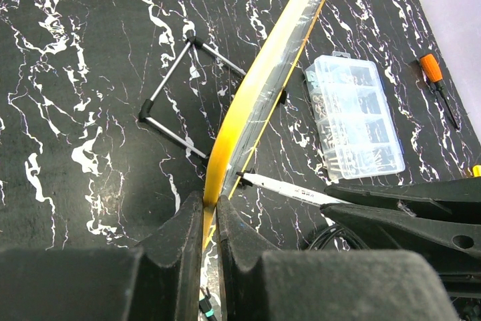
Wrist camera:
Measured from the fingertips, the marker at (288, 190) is 89 mm away.
